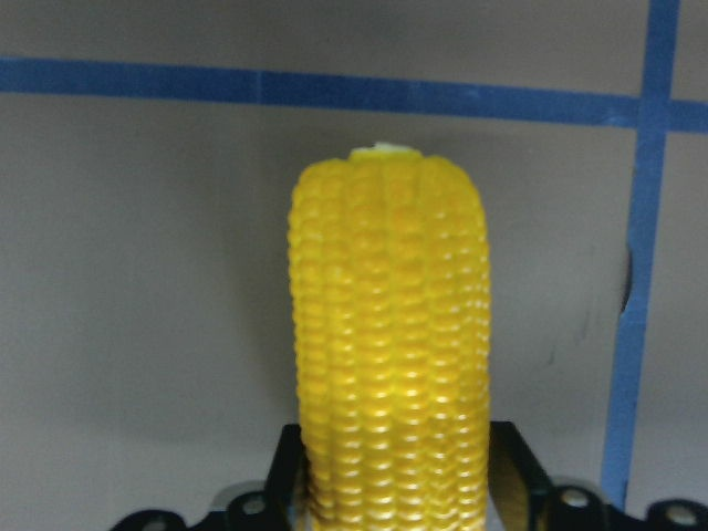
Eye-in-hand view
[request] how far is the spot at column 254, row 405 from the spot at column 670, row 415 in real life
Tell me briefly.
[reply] I'd say 13.7 centimetres.
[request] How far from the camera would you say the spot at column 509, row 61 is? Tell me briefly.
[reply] The spot at column 509, row 61 sits about 15.3 centimetres away.
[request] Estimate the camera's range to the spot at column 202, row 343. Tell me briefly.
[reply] It's 15.5 centimetres away.
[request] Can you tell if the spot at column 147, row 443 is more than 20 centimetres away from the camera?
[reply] no
